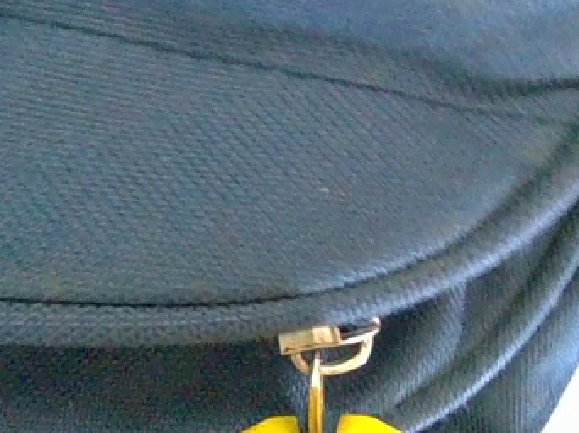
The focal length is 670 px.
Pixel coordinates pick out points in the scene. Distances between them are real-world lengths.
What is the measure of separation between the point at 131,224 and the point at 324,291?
28mm

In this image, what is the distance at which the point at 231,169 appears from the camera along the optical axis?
94mm

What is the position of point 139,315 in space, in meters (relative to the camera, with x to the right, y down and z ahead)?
(-0.020, 0.013, 0.089)

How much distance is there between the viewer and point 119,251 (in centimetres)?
9.0

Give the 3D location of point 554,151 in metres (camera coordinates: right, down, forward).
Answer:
(0.041, -0.010, 0.100)

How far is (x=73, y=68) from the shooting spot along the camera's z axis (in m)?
0.090

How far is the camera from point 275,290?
9.1 cm

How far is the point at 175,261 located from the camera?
0.091 metres

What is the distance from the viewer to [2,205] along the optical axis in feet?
0.288

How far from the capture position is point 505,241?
3.84 inches

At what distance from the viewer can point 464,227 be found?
0.098 metres

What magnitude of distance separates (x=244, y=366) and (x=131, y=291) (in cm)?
3.0

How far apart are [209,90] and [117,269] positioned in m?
0.028

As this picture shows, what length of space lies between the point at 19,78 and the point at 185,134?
2.3cm

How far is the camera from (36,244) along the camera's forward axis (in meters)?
0.088

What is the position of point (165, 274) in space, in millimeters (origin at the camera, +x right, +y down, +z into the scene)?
(-17, 8, 90)

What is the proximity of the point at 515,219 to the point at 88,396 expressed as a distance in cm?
7.3
